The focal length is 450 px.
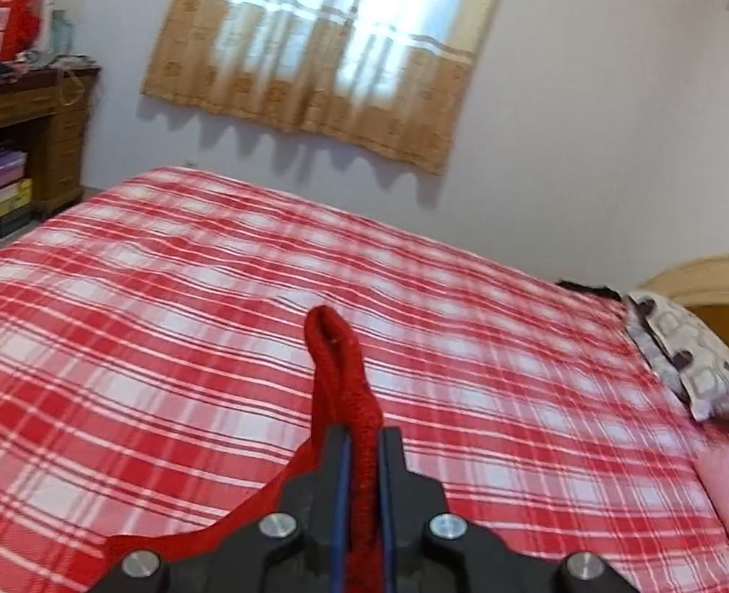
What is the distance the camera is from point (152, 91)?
1.797m

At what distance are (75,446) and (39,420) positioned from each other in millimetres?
54

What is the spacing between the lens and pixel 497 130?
192.1 cm

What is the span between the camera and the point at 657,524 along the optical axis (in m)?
0.517

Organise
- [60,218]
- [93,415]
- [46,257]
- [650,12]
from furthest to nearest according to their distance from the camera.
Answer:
1. [650,12]
2. [60,218]
3. [46,257]
4. [93,415]

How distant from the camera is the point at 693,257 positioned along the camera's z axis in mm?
1423

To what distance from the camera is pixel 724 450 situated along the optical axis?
65.8 cm

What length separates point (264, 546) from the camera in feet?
0.219

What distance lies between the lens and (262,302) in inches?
28.58

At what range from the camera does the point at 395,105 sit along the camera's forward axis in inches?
72.88

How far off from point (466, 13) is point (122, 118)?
1728 mm

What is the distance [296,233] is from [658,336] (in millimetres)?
1065

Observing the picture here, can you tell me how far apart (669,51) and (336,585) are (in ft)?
8.591

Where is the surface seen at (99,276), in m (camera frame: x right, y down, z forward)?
(-0.423, -0.038, 0.623)

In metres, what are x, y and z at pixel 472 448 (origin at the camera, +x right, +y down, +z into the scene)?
(0.149, 0.207, 0.573)

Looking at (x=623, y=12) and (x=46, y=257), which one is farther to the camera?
(x=623, y=12)

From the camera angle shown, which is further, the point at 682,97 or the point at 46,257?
the point at 682,97

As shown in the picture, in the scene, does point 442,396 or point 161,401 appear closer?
point 161,401

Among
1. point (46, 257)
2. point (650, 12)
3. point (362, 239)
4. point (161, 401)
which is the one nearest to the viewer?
point (161, 401)

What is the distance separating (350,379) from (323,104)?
6.338 ft

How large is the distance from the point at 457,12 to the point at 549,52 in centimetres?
47.3

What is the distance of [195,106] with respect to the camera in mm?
1846

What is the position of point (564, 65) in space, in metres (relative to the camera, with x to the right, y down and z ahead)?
(0.943, -1.115, 1.757)
